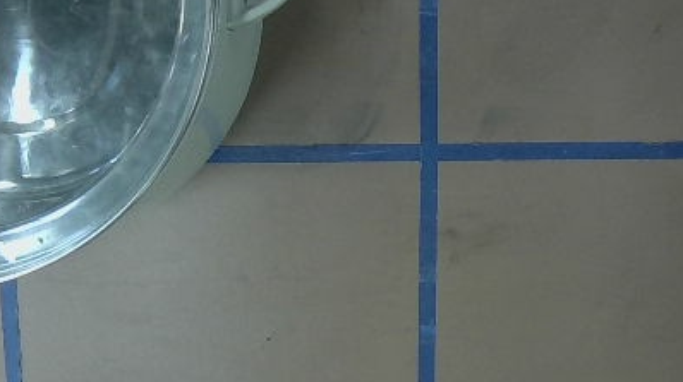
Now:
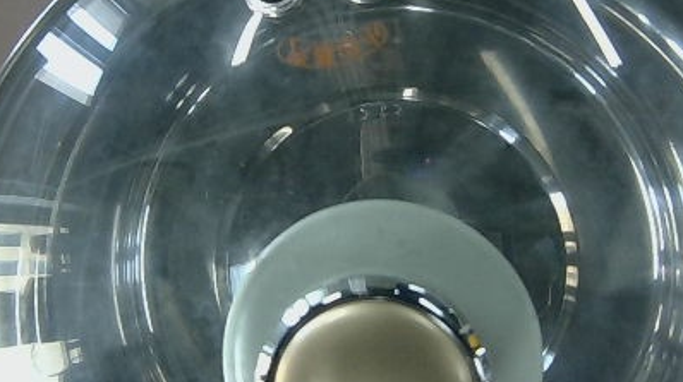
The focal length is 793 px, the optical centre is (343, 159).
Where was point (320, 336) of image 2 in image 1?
out of view
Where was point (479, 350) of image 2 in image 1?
out of view
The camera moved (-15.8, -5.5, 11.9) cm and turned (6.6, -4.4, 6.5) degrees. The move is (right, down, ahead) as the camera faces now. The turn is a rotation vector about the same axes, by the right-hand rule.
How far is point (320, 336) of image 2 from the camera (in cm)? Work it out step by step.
Match in image 1: out of view, so can't triangulate
Estimated depth: about 14.2 cm
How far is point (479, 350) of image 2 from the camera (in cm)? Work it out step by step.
Match in image 1: out of view, so can't triangulate
Estimated depth: about 14.4 cm
